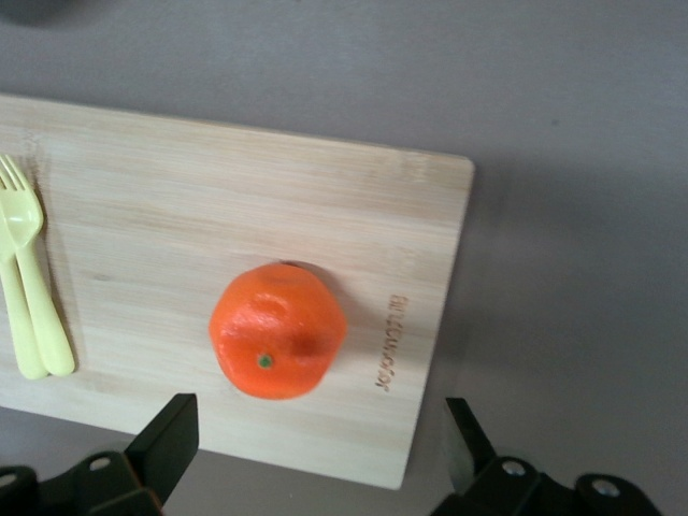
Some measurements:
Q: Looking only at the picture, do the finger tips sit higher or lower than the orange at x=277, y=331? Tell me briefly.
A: In the picture, the finger tips appear lower than the orange at x=277, y=331.
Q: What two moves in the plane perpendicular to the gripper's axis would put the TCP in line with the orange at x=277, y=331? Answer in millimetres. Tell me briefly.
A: Move the gripper 25mm left and 23mm up.
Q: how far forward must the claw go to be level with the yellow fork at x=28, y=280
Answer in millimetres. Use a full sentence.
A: To be level with the yellow fork at x=28, y=280, the gripper must still advance 114mm.
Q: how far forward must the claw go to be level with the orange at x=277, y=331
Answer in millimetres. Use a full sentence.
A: To be level with the orange at x=277, y=331, the gripper must still advance 50mm.
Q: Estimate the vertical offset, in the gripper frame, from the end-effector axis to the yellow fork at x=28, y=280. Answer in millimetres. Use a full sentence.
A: From the hand camera's perspective, the yellow fork at x=28, y=280 is offset from the gripper centerline by 41mm up.
